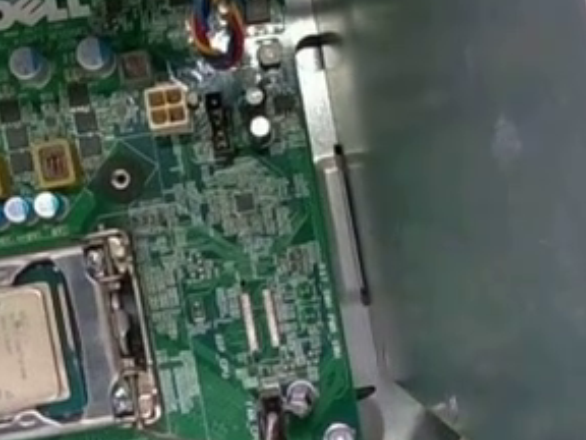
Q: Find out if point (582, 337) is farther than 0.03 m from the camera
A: Yes.
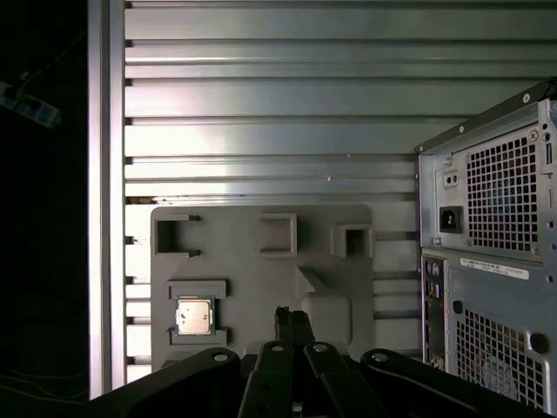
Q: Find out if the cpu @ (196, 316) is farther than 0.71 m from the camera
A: No.
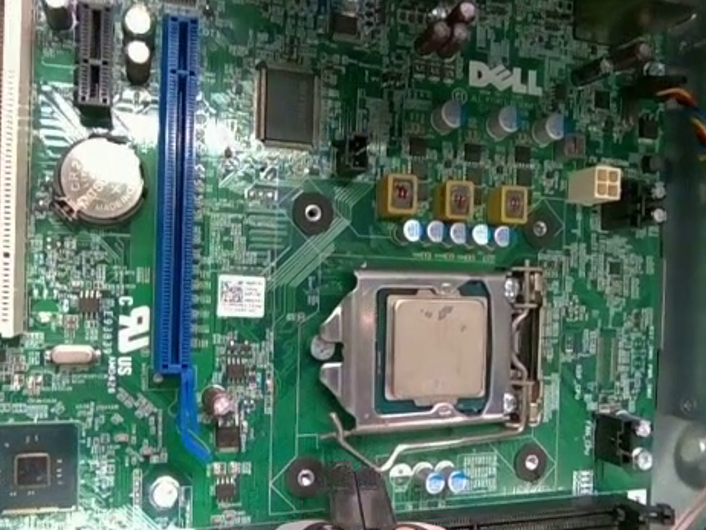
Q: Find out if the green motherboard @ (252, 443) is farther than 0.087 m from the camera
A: Yes.
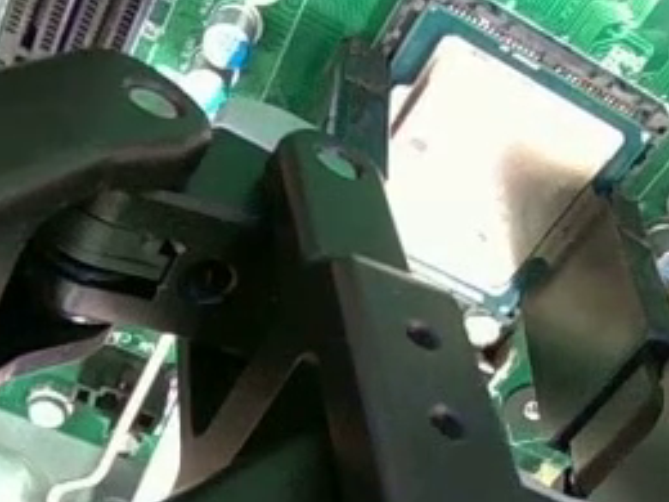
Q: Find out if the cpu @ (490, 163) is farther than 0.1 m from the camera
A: Yes.
